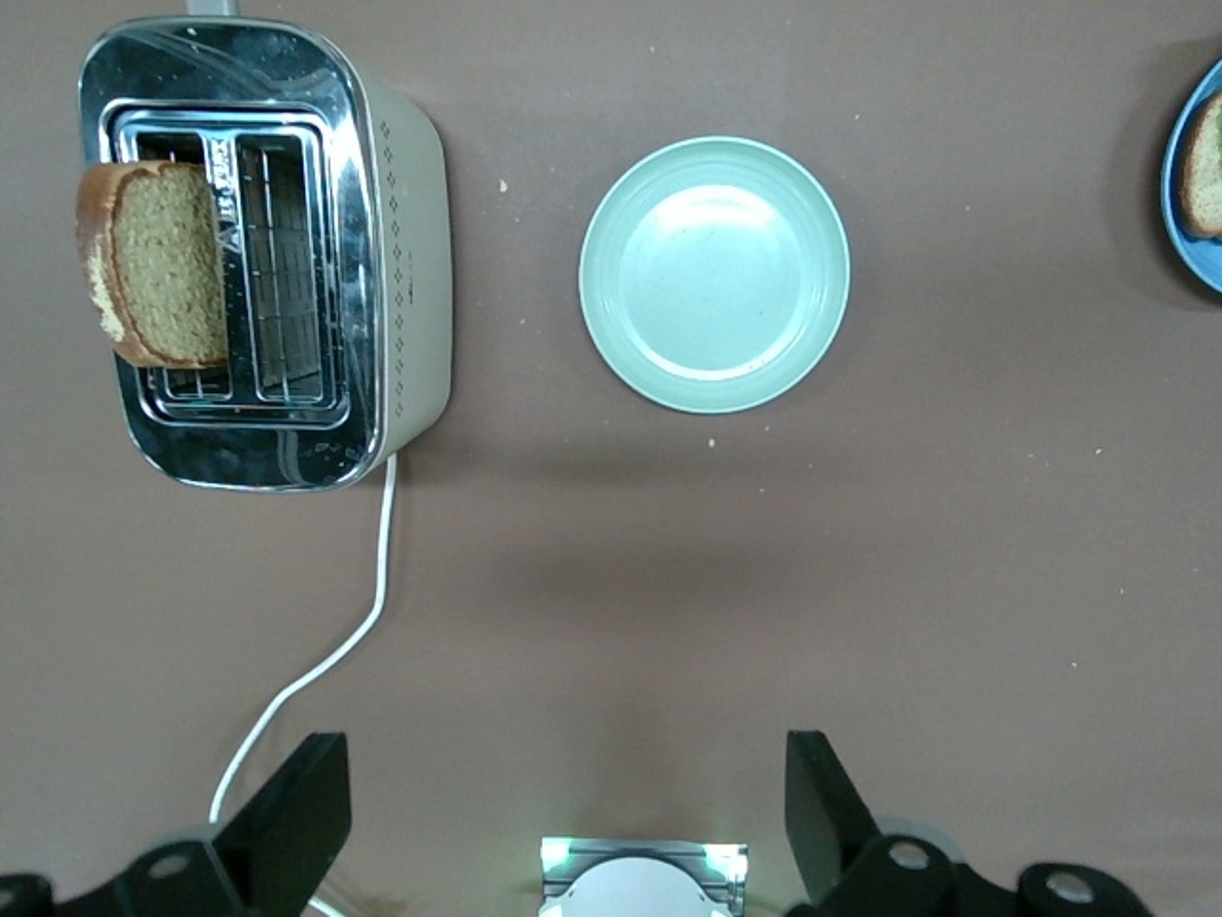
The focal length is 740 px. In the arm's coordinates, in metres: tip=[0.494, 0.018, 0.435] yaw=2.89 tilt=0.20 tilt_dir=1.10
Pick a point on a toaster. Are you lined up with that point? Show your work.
Toaster: at (325, 167)
Going straight down, the gripper lands at: (627, 388)
Offset right in the picture ≈ -0.149 m
Offset up in the picture ≈ 0.152 m
Picture right, in the arm's axes = (cos(yaw), sin(yaw)) = (cos(2.89), sin(2.89)) = (-0.969, 0.249)
Picture up, in the arm's axes = (-sin(yaw), cos(yaw)) = (-0.249, -0.969)
Move = offset right · picture right + offset up · picture up = -0.149 · (-0.969, 0.249) + 0.152 · (-0.249, -0.969) = (0.107, -0.184) m
Target = tip + move = (0.494, 0.018) + (0.107, -0.184) = (0.601, -0.166) m
Distance to move = √(0.107² + (-0.184)²) = 0.213 m
Lined up (within 0.02 m)? 0.213 ≥ 0.02, so no
